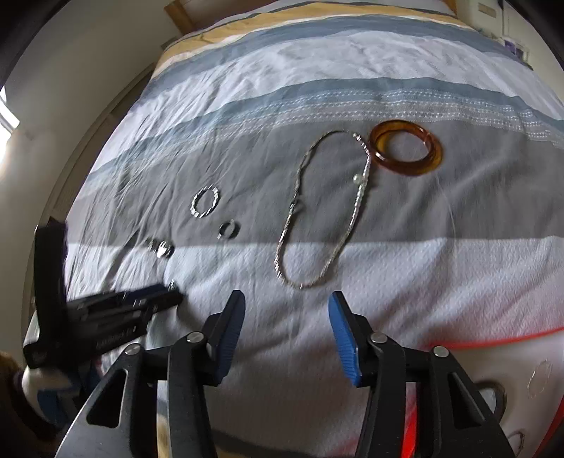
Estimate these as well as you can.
Q: Say the depth of the point at (406, 282).
1) 9 centimeters
2) 14 centimeters
A: 2
Q: If I'm looking through this camera, how far away is the point at (362, 72)?
1) 71 centimeters
2) 26 centimeters
3) 43 centimeters
A: 2
Q: The point at (387, 292) — depth?
1) 15 centimeters
2) 25 centimeters
A: 1
Q: At what distance from the camera does the point at (382, 311) appear?
1) 9 centimeters
2) 4 centimeters
3) 14 centimeters
4) 6 centimeters
A: 3
Q: How far is the point at (387, 292) to the point at (174, 277)?
1) 10 centimeters
2) 21 centimeters
A: 2
Q: What's the depth to the point at (318, 422)?
1) 50 centimeters
2) 25 centimeters
3) 12 centimeters
4) 102 centimeters
A: 3
Q: How far into the scene is the point at (191, 84), counting from the camera?
1) 148 centimeters
2) 84 centimeters
3) 263 centimeters
4) 47 centimeters
A: 4
Q: Compute the depth of the point at (174, 277) in camera coordinates.
1) 21 centimeters
2) 12 centimeters
A: 1
